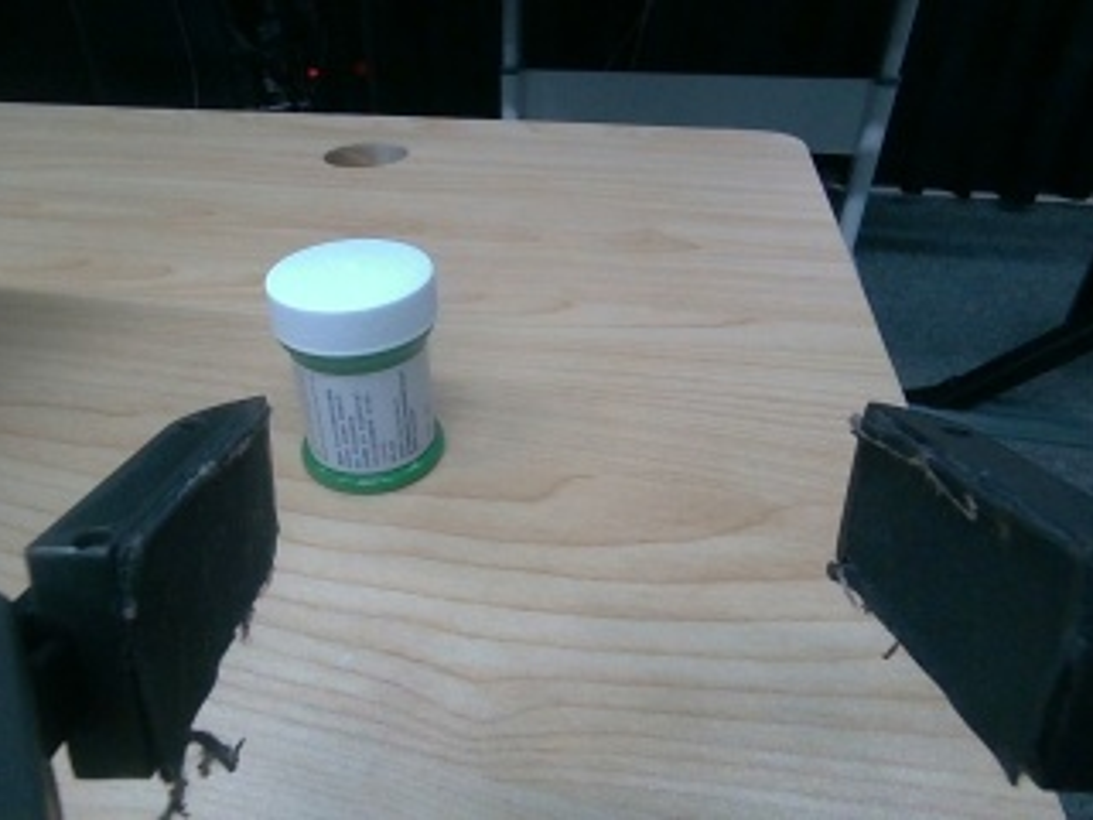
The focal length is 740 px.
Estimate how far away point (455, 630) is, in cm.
15.7
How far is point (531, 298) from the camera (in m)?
0.277
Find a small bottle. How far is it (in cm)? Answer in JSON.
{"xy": [350, 285], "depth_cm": 17.0}
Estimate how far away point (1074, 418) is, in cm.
116.0
